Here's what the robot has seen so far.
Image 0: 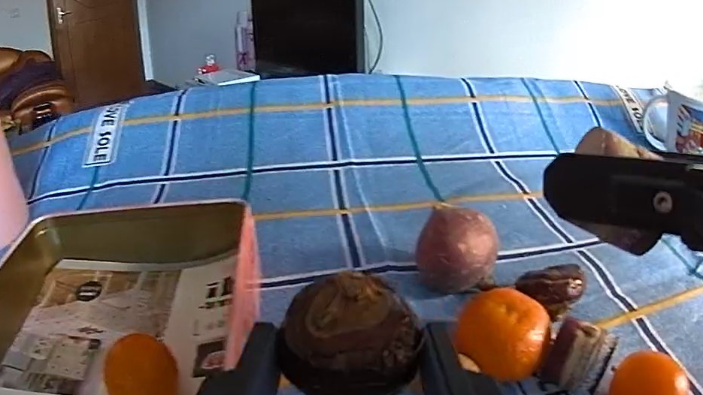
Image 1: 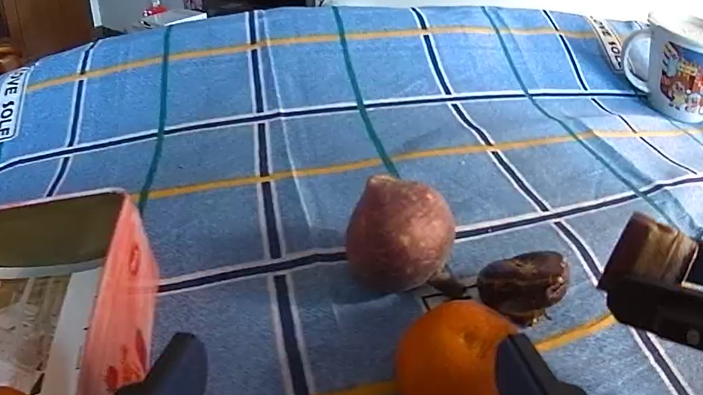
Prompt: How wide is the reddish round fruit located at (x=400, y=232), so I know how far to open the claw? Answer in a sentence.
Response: The real width of the reddish round fruit located at (x=400, y=232) is roughly 1.8 in.

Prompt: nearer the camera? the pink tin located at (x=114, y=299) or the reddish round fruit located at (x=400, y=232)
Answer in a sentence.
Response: Of the pink tin located at (x=114, y=299) and the reddish round fruit located at (x=400, y=232), the camera is closer to the pink tin.

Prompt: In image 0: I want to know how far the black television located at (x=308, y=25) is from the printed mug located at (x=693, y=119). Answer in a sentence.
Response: Measured point to point, the black television located at (x=308, y=25) and the printed mug located at (x=693, y=119) are 64.5 in apart.

